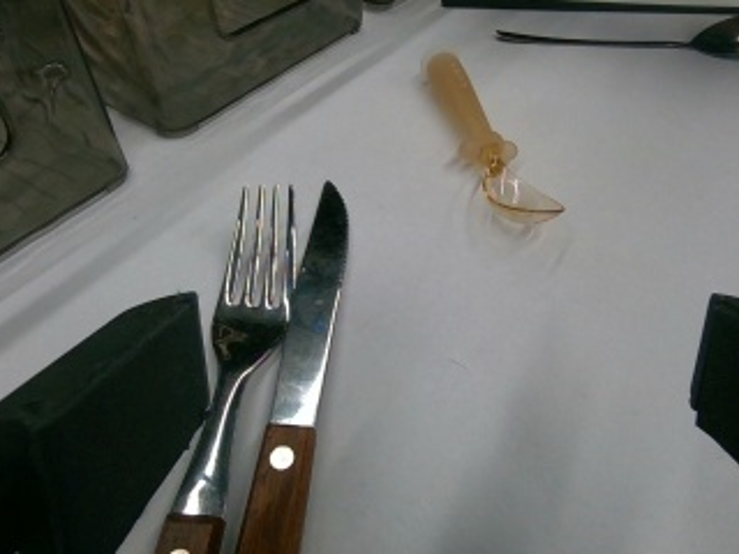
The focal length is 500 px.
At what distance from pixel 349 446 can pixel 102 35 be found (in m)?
0.18

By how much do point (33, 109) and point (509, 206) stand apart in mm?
165

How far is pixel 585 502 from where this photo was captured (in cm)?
12.9

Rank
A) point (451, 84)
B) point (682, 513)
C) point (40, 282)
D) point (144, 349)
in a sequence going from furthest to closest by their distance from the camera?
point (451, 84), point (40, 282), point (682, 513), point (144, 349)

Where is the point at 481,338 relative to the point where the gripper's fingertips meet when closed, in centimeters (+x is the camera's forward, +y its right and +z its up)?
(4.9, 1.9, -1.2)

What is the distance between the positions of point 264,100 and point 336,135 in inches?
1.72

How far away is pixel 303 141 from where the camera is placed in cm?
22.6

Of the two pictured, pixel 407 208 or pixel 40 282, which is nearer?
pixel 40 282

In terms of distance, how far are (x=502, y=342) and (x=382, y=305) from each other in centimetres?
4.1

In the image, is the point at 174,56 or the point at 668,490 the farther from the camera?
the point at 174,56

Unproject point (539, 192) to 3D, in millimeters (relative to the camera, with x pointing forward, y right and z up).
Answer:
(210, 73, 36)

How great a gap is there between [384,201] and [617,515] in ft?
0.44

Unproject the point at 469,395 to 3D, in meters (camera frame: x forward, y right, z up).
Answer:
(0.148, 0.030, -0.036)

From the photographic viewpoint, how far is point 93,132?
7.21 inches

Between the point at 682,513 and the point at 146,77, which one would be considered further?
the point at 146,77

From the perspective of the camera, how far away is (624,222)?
20.1 cm

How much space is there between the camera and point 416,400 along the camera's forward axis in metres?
0.15

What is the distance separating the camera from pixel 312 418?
0.14 m

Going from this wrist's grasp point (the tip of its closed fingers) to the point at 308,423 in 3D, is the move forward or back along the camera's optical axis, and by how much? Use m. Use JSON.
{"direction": "forward", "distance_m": 0.023}

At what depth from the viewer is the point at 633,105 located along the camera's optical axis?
0.26 meters

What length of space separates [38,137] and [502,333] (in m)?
0.16

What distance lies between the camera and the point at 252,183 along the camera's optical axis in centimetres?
20.7

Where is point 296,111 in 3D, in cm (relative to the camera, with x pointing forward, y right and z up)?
(24.1, -3.4, 7.9)

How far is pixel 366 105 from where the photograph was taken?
24.8 cm

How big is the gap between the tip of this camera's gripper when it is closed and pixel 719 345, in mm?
53

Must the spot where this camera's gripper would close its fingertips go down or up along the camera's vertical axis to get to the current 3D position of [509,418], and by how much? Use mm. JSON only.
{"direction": "down", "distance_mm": 34}

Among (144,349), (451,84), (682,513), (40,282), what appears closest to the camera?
(144,349)
